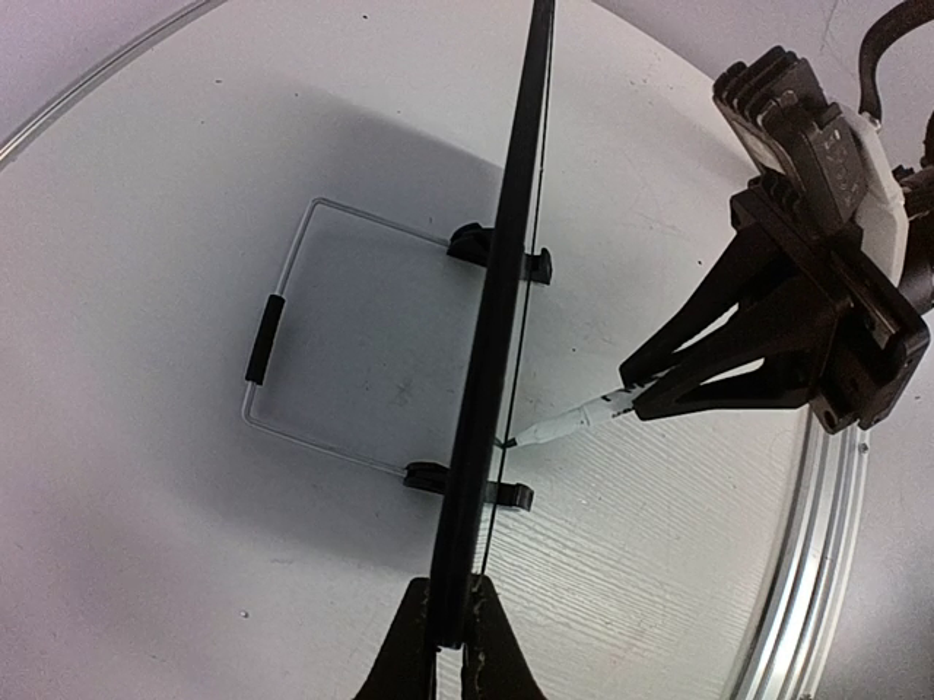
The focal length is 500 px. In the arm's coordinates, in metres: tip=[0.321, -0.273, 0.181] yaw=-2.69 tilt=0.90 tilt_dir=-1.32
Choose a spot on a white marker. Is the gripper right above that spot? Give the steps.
White marker: at (610, 404)
Going straight down, the gripper lands at: (377, 566)
Gap right in the image: about 0.075 m
Gap up in the image: about 0.063 m
Image right, in the arm's axes = (cos(yaw), sin(yaw)) = (cos(-2.69), sin(-2.69)) = (-0.900, -0.436)
Image up, in the arm's axes = (-sin(yaw), cos(yaw)) = (0.436, -0.900)
Move = gap right * image right + gap up * image up = 0.075 * (-0.900, -0.436) + 0.063 * (0.436, -0.900) = (-0.040, -0.089) m
Target = tip + move = (0.321, -0.273) + (-0.040, -0.089) = (0.281, -0.362) m
Length of the move = sqrt((-0.040)^2 + (-0.089)^2) = 0.098 m
Lined up (within 0.02 m)? 0.098 >= 0.02, so no
